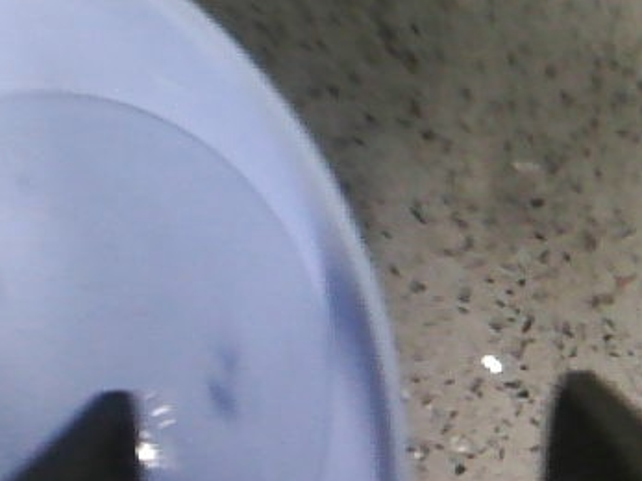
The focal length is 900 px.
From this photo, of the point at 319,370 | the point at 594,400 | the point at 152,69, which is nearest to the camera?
the point at 594,400

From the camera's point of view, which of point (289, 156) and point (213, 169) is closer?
point (289, 156)

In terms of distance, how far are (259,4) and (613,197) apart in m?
0.078

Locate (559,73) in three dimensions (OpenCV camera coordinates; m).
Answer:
(0.044, -0.031, 0.166)

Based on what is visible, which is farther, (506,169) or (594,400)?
(506,169)

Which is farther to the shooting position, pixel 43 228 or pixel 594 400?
pixel 43 228

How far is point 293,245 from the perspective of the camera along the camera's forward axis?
0.526 ft

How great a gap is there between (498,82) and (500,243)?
0.030 metres

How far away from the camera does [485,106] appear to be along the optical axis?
6.65 inches

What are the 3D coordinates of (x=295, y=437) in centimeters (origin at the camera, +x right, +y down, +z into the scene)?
(-0.5, 3.5, 16.3)

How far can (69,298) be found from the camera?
0.178 metres

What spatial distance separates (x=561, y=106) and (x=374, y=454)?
0.080 m

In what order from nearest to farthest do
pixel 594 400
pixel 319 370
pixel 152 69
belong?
pixel 594 400 → pixel 152 69 → pixel 319 370

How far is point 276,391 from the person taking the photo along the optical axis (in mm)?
165

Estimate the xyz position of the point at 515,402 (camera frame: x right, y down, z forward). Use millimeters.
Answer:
(36, 30, 167)

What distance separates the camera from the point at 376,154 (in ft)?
0.569

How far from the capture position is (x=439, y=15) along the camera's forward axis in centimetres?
17.1

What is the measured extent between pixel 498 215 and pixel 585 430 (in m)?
0.052

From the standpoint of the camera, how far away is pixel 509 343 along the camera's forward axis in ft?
0.549

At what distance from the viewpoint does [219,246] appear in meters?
0.166

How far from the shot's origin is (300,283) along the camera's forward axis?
0.533 feet

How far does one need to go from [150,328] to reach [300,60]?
0.194 feet

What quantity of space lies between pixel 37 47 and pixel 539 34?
89mm
